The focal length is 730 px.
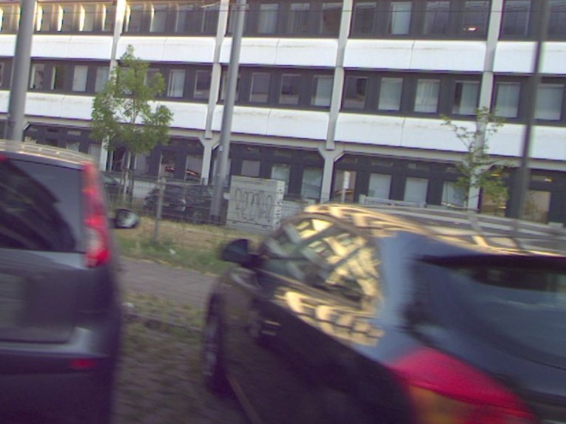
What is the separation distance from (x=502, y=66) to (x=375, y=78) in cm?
499

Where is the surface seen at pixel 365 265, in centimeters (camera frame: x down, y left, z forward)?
(20, -31, 305)

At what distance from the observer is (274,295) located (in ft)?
12.5

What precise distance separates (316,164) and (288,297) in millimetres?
30233

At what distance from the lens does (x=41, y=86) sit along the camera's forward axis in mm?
38937

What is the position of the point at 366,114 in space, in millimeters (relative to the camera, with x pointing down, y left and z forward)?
(-4071, -3457, 32699)

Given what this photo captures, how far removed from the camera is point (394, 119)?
3232cm

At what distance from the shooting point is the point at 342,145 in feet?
109

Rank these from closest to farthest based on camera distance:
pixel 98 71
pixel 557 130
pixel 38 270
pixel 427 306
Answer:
pixel 427 306 → pixel 38 270 → pixel 557 130 → pixel 98 71

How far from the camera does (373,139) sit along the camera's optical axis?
32.4 meters

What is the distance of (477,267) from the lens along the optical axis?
104 inches

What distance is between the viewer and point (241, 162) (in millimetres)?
34958

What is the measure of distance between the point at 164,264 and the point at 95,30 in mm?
30359

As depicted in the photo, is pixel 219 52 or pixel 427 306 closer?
pixel 427 306

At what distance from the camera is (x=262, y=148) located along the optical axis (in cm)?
3458

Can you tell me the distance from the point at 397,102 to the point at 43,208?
30106 millimetres

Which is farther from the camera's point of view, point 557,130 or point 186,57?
point 186,57

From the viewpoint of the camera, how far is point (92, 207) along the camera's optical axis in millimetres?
3601

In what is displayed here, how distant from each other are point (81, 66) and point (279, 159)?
12475 mm

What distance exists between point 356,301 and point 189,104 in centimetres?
3344

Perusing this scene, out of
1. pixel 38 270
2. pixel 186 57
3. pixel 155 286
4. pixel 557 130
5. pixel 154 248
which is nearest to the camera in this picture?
pixel 38 270

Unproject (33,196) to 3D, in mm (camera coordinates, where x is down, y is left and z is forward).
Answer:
(-67, 1202, 3387)

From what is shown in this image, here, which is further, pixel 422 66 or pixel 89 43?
pixel 89 43
